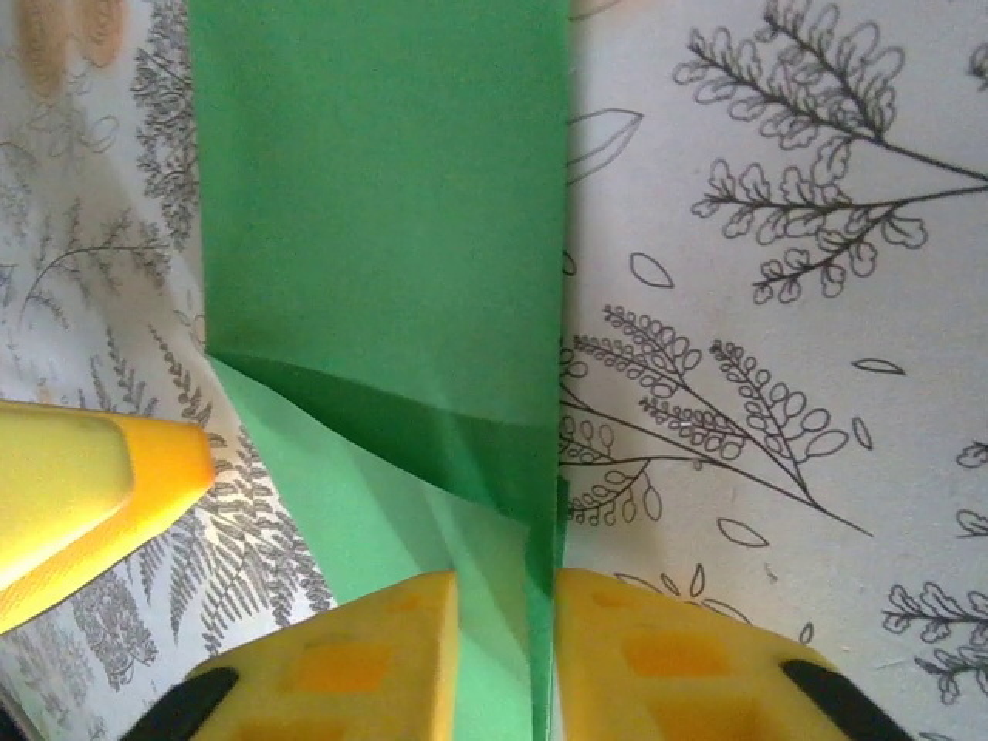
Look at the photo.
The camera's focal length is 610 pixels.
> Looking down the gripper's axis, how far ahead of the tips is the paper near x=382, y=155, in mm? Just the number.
40
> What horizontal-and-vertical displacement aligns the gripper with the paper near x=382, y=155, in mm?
21 to the left / 61 up
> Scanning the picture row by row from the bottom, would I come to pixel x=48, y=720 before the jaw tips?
yes
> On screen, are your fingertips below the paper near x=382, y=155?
yes
